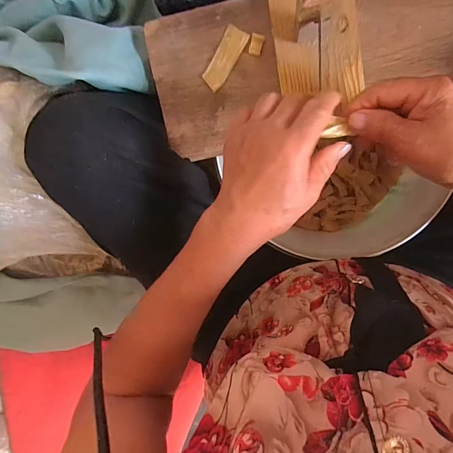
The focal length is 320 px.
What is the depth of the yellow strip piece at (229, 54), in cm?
37.0
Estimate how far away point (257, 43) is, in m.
0.360
